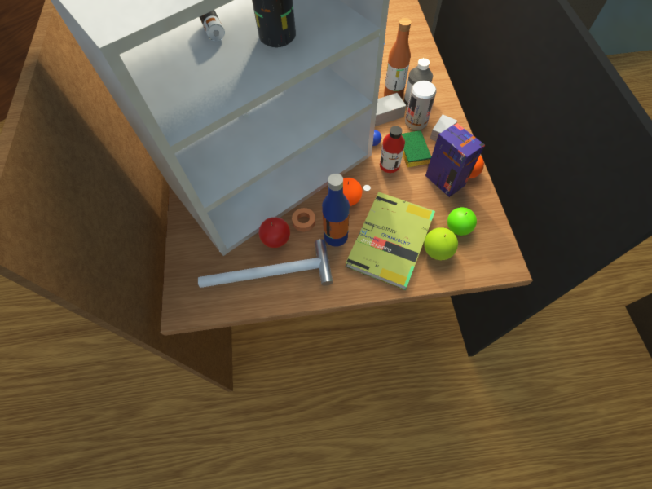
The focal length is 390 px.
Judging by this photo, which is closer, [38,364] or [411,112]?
[411,112]

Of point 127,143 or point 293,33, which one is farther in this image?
point 127,143

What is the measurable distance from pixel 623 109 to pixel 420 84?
0.47m

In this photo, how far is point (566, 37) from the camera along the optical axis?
857 mm

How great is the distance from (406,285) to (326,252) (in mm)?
201

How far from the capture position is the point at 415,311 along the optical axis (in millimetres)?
1794

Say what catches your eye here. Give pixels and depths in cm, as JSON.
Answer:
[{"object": "bottle", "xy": [392, 150], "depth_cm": 98.1}, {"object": "battery", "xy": [213, 26], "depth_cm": 71.7}]

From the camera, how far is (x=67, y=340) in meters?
1.77

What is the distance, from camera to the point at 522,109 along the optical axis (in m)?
1.06

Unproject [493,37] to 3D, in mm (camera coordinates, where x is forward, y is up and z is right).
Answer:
(1153, 611, 494)

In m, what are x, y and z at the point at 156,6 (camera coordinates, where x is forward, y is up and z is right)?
(0.495, 0.302, -0.215)

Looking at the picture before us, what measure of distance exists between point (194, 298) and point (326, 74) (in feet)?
2.05

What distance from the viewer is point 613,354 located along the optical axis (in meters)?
1.69

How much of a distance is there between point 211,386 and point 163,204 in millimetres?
900

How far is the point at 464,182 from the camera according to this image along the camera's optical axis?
1009 millimetres

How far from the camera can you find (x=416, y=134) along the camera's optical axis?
108.5cm

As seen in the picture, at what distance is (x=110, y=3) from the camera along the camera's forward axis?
0.50 meters

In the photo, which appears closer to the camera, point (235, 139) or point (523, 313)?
point (235, 139)
